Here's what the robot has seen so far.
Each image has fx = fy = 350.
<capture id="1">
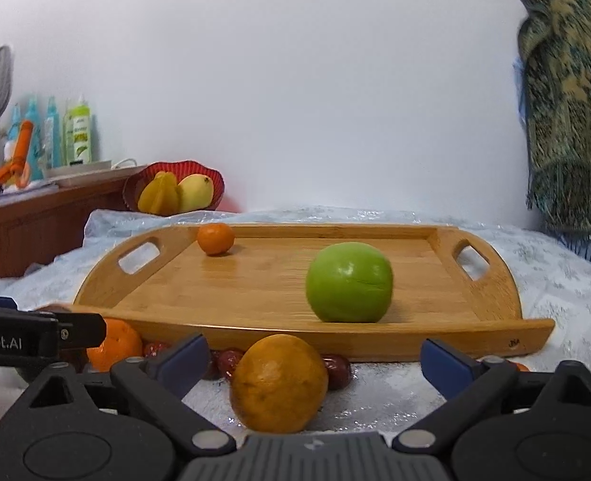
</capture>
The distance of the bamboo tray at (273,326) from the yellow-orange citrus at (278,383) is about 63 mm.
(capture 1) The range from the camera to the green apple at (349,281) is 205 mm.
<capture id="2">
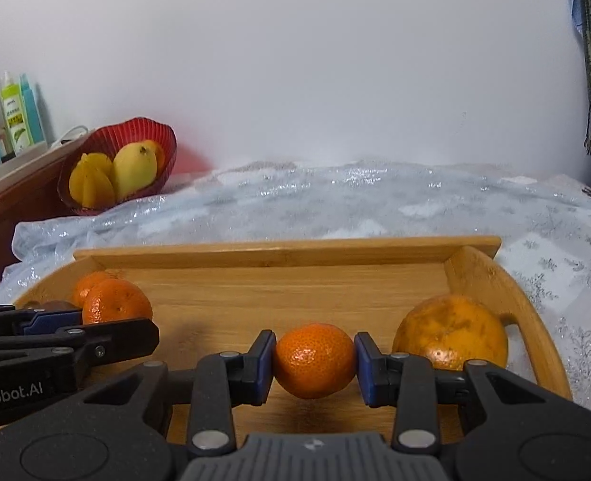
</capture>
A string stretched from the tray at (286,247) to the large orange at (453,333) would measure 148 mm.
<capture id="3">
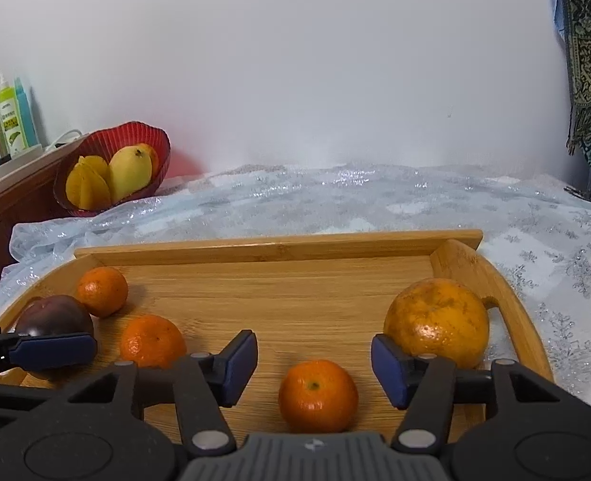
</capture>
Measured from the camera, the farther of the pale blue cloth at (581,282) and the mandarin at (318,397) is the pale blue cloth.
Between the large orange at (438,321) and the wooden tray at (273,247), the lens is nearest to the large orange.
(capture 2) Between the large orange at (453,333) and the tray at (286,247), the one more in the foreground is the large orange.
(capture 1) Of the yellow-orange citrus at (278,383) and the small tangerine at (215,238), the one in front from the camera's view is the yellow-orange citrus.
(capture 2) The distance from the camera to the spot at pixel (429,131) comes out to 520 mm.
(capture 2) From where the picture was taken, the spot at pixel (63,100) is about 630 mm away.
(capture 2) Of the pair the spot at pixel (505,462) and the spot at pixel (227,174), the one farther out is the spot at pixel (227,174).
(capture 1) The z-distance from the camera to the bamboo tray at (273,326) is 206 mm.
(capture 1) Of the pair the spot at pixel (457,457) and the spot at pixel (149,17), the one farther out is the spot at pixel (149,17).
